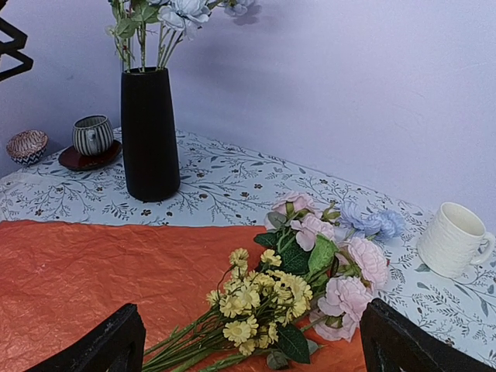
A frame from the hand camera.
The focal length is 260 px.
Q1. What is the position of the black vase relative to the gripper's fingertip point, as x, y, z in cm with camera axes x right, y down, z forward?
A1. (-14.9, -15.2, 26.3)

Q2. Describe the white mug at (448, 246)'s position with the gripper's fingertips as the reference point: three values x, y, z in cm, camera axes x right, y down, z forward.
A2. (29.0, 3.8, 20.9)

